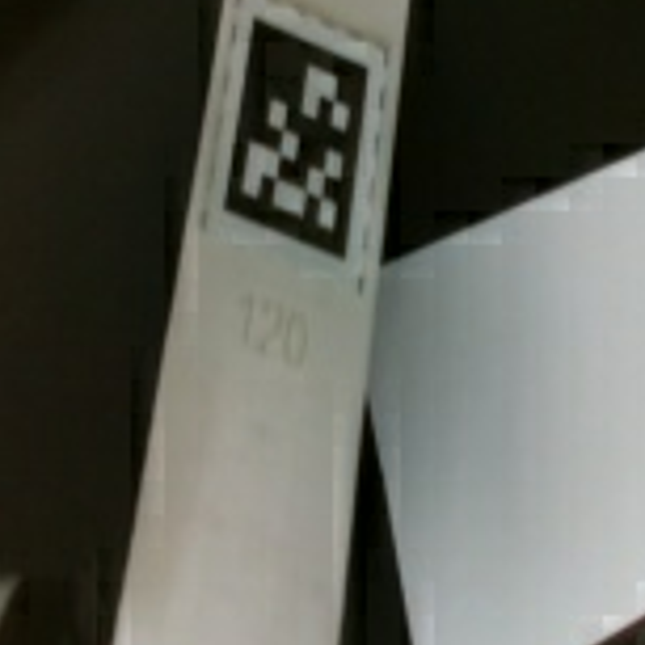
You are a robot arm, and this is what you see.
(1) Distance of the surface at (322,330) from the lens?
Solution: Depth: 10.3 centimeters.
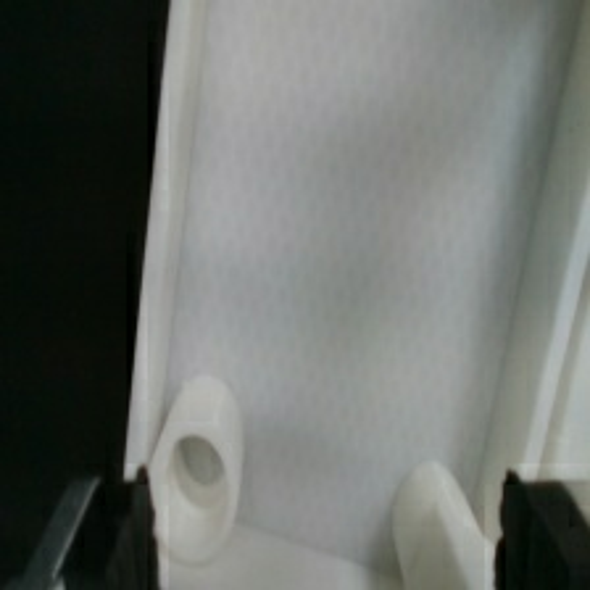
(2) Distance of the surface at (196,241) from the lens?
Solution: Depth: 17.1 centimeters.
